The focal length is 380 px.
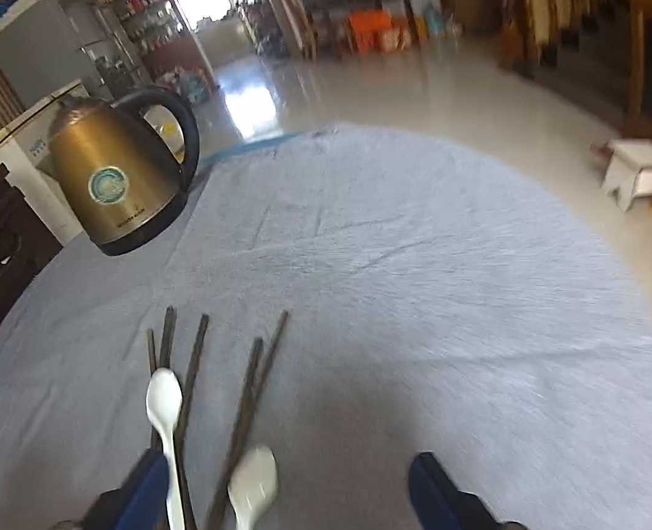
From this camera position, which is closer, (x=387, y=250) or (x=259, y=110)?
(x=387, y=250)

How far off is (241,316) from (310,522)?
7.29 inches

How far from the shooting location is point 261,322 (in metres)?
0.311

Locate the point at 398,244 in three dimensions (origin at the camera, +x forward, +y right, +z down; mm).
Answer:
(343, 66, -20)

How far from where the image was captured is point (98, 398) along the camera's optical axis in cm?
29.4

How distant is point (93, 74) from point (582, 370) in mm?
2973

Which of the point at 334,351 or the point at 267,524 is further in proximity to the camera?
the point at 334,351

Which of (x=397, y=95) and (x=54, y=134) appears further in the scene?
(x=397, y=95)

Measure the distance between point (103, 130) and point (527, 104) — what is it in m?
2.370

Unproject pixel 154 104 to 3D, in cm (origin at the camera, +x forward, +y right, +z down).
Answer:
(44.3, -21.8, -22.8)

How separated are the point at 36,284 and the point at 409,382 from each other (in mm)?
614

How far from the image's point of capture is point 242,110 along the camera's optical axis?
2.859 metres

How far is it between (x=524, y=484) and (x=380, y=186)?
0.329 m

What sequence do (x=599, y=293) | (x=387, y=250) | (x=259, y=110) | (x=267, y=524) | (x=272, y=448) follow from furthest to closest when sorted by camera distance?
(x=259, y=110), (x=387, y=250), (x=599, y=293), (x=272, y=448), (x=267, y=524)

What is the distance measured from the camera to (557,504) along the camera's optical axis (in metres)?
0.157

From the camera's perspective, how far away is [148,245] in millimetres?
460

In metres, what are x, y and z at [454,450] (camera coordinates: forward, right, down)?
(0.200, 0.081, 0.107)

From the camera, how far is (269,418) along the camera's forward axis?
24.4cm

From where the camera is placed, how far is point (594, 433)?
0.594 ft

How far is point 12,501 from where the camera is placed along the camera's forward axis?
0.725 ft

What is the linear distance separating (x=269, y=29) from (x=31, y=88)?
9.372ft

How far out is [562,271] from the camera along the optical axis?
28.0 centimetres

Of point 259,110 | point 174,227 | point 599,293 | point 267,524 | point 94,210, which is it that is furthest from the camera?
point 259,110
